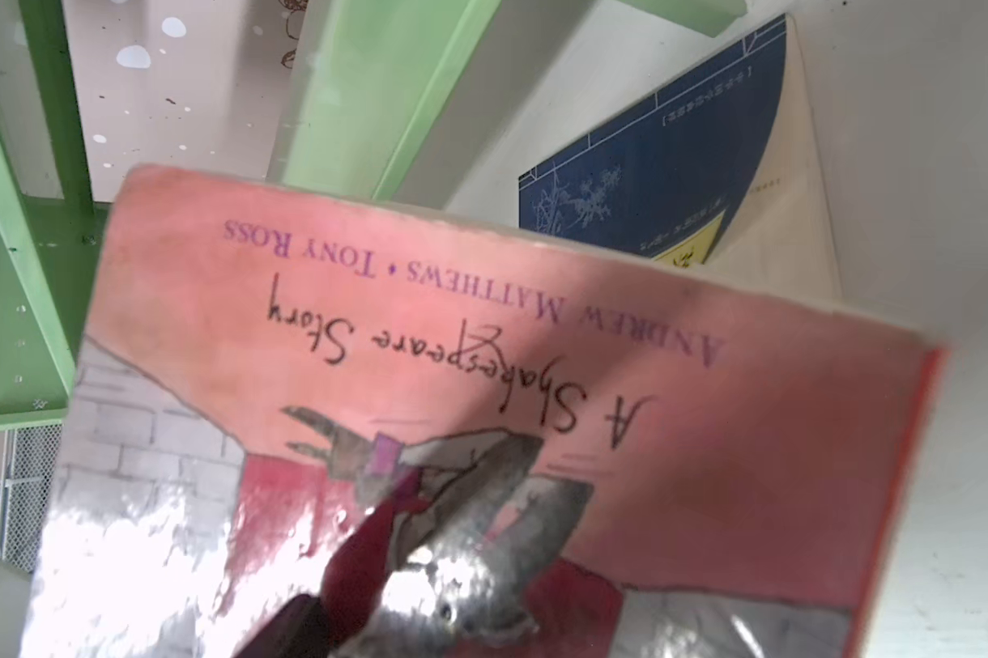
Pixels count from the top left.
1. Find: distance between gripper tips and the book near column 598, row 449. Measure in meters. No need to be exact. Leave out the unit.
0.04
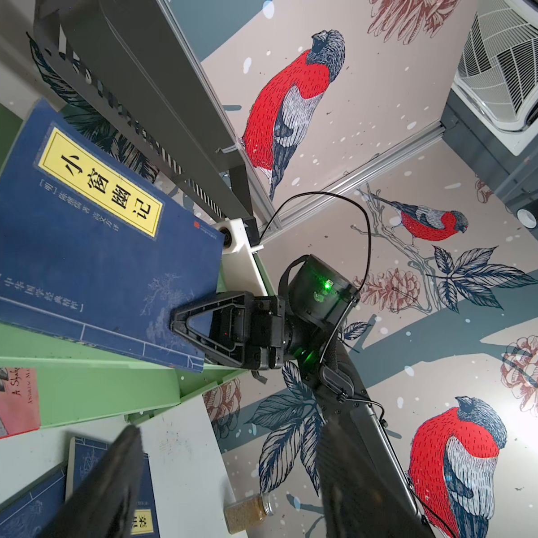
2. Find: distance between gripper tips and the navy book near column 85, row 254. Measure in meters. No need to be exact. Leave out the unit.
0.15
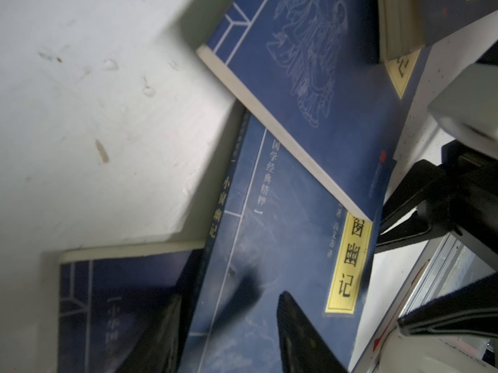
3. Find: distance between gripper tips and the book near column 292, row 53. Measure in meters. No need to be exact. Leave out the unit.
0.10
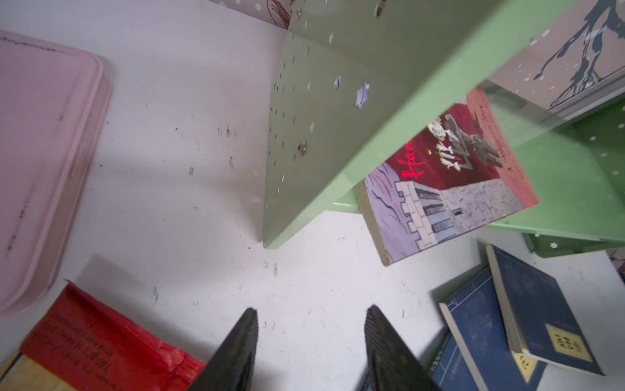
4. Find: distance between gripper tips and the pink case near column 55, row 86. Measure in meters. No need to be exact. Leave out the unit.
0.25
